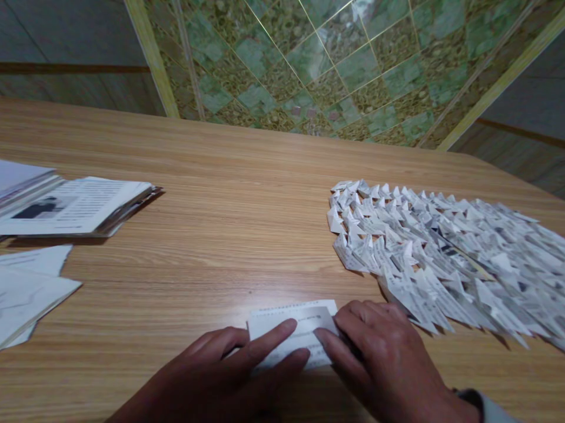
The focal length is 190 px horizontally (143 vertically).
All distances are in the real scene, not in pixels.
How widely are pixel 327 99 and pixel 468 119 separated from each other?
56.45 inches

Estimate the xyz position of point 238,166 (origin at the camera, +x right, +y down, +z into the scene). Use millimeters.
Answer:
(-122, -168, 531)

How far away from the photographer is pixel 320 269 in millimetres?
276

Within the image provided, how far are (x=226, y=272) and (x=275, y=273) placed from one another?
67 millimetres

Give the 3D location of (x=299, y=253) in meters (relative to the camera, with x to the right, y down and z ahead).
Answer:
(0.028, 0.088, 0.294)

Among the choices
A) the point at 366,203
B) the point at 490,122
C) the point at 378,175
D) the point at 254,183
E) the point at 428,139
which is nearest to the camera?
the point at 366,203

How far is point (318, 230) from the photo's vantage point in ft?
1.114

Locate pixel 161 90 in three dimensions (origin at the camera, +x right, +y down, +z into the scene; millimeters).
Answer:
(-1081, -1448, 1729)

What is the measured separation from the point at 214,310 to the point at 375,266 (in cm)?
22.4

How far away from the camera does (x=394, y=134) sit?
6.401 ft

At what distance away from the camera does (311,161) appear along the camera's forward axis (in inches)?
24.15

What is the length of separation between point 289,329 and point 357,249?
0.579 ft

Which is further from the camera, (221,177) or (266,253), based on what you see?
(221,177)

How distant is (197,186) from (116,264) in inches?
9.27

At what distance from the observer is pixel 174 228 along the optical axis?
321 mm

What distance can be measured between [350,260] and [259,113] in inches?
84.72

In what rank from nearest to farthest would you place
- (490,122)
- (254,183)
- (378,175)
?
(254,183) < (378,175) < (490,122)

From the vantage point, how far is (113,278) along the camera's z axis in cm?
24.9

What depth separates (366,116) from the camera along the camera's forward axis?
1792 millimetres

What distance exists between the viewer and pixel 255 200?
403 mm

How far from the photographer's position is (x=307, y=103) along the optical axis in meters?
1.747

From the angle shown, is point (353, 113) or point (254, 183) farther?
point (353, 113)

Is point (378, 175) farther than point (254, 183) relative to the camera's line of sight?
Yes
